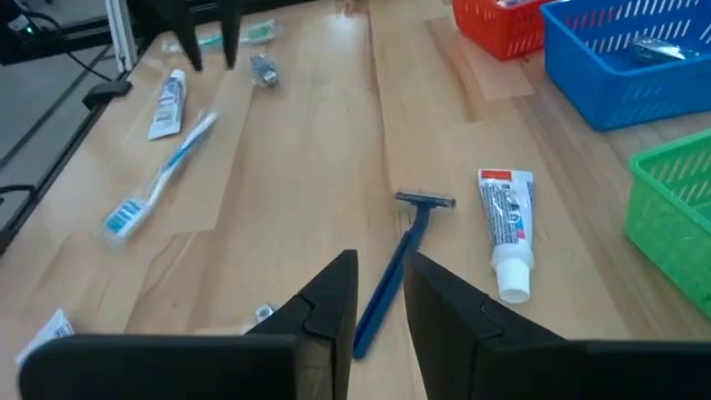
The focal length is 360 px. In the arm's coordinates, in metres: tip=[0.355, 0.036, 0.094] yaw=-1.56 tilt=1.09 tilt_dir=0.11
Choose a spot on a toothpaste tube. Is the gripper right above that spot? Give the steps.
Toothpaste tube: at (506, 227)
Spot straight below the gripper: (412, 373)
Error right in the image ≈ 0.064 m
Error up in the image ≈ 0.072 m
Image right, in the arm's axes = (cos(yaw), sin(yaw)) = (cos(-1.56), sin(-1.56)) = (0.011, -1.000)
Image up, in the arm's axes = (-sin(yaw), cos(yaw)) = (1.000, 0.011)
Move = error right * image right + error up * image up = 0.064 * (0.011, -1.000) + 0.072 * (1.000, 0.011) = (0.073, -0.063) m
New position = tip + move = (0.355, 0.036) + (0.073, -0.063) = (0.428, -0.027) m
Distance to move = sqrt(0.073^2 + (-0.063)^2) = 0.096 m
Lined up (within 0.02 m)? 0.096 >= 0.02, so no
